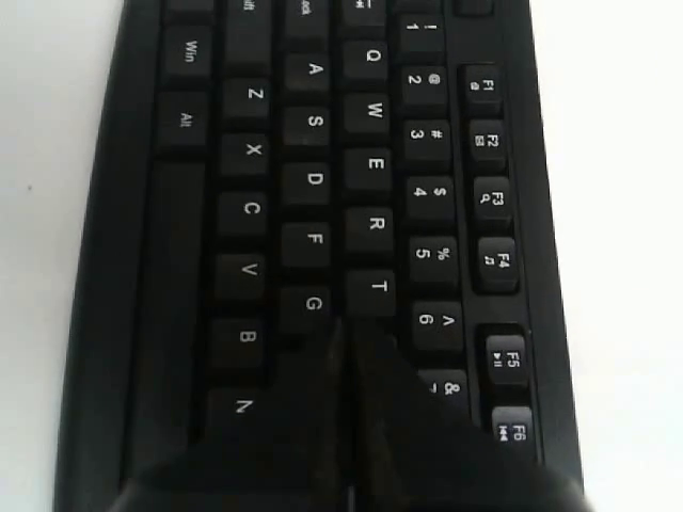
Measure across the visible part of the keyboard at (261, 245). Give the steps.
True size ≈ 14.3 cm
Edge pixels: (81, 258), (551, 226)
Size in the image = √((551 − 81)² + (258 − 226)²) = 471 px
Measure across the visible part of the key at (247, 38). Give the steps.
True size ≈ 1.5 cm
Edge pixels: (225, 38), (271, 38)
Size in the image = 271 − 225 = 46 px
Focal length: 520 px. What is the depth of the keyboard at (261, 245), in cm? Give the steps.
Distance from the camera = focal length × true size / size in the image = 520 × 14.3 / 471 = 15.8 cm
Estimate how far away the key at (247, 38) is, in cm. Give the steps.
Distance from the camera = focal length × true size / size in the image = 520 × 1.5 / 46 = 17.0 cm
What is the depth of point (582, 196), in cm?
18.2
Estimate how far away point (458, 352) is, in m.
0.149
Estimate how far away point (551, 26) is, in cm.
19.8
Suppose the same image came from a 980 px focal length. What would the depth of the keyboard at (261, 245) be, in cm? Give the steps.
Distance from the camera = focal length × true size / size in the image = 980 × 14.3 / 471 = 29.8 cm
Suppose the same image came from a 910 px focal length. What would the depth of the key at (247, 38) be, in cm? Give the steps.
Distance from the camera = focal length × true size / size in the image = 910 × 1.5 / 46 = 29.7 cm
